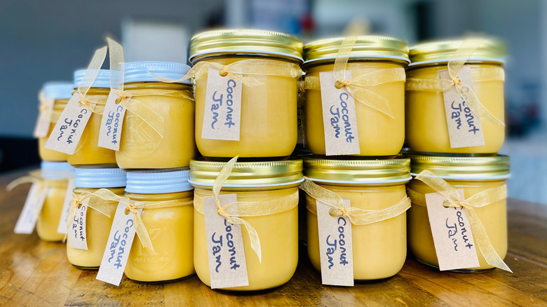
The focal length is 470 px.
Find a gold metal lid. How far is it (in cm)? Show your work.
Pixel: (245, 43)
Edge pixels: (191, 42), (301, 45)
Span in the image = sqrt((301 - 191)**2 + (45 - 42)**2) = 110 px
Actual span ~ 8.5 cm
Distance = focal length * actual span / span in the image = 470 * 8.5 / 110 = 36.3 cm
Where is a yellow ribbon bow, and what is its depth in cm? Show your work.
Pixel: (241, 70)
Edge pixels: (151, 74), (300, 69)
Span in the image = sqrt((300 - 151)**2 + (74 - 69)**2) = 149 px
Actual span ~ 11.4 cm
Distance = focal length * actual span / span in the image = 470 * 11.4 / 149 = 36.0 cm
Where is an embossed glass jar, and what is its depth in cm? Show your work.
Pixel: (255, 99)
Edge pixels: (242, 29), (261, 157)
Span in the image = sqrt((261 - 242)**2 + (157 - 29)**2) = 129 px
Actual span ~ 9.9 cm
Distance = focal length * actual span / span in the image = 470 * 9.9 / 129 = 36.1 cm
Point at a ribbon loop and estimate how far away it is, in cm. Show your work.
Pixel: (470, 210)
Edge pixels: (427, 169), (512, 272)
Span in the image = sqrt((512 - 427)**2 + (272 - 169)**2) = 134 px
Actual span ~ 11.0 cm
Distance = focal length * actual span / span in the image = 470 * 11.0 / 134 = 38.6 cm
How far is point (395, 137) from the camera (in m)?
0.390
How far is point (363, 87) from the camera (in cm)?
37.6
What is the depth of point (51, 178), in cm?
50.1
